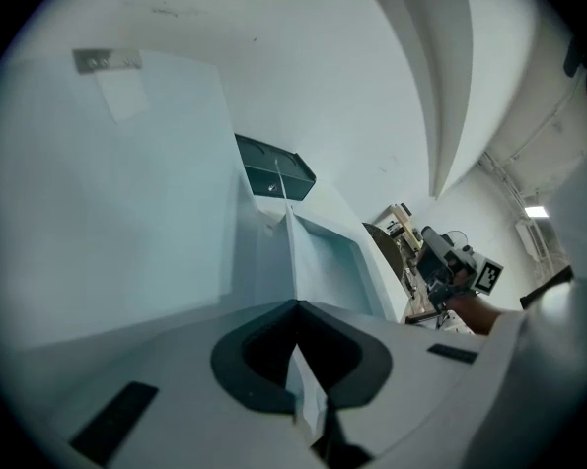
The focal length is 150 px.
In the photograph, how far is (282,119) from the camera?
1.079 feet

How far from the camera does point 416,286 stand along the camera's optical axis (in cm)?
253.7

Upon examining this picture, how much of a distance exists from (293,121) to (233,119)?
16.0cm

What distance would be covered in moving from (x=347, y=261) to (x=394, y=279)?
0.289 metres

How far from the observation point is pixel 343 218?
1.710 feet

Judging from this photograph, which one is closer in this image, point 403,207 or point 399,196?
point 399,196

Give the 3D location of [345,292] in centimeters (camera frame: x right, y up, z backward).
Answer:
(11.3, -12.6, -30.3)

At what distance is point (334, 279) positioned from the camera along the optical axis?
0.311 m

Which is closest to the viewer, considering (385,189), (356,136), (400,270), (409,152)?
(356,136)

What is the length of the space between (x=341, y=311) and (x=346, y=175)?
723mm

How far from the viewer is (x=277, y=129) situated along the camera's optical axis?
0.350m

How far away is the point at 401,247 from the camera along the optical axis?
3145mm

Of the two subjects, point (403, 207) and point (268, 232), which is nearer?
point (268, 232)

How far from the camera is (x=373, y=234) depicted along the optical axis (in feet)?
3.500

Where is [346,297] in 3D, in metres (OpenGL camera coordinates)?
(0.114, -0.135, -0.297)

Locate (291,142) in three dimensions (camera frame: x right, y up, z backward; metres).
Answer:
(-0.006, 0.278, -0.404)

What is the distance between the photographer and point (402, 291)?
1.541 ft

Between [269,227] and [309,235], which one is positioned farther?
[309,235]

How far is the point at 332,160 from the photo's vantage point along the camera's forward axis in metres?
0.546

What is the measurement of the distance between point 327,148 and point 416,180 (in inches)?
57.72

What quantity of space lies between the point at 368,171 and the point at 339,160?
280mm

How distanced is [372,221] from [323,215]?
1640 mm

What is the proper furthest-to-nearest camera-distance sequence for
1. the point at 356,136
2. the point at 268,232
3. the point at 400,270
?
the point at 400,270
the point at 356,136
the point at 268,232
